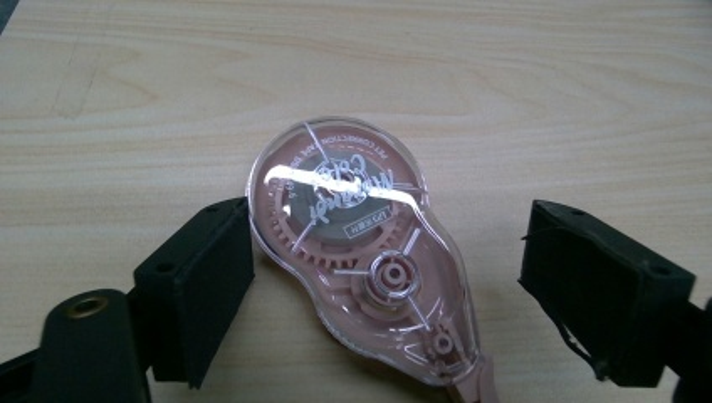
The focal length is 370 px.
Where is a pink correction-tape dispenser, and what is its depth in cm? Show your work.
Location: (361, 252)
Edges: (297, 123), (425, 382)
Span in the image = sqrt((425 - 297)**2 + (382 - 123)**2) = 289 px
Physical span ~ 8.6 cm
Distance = focal length * physical span / span in the image = 370 * 8.6 / 289 = 11.0 cm
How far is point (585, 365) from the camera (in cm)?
10.3
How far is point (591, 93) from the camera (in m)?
0.15
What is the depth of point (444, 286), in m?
0.10
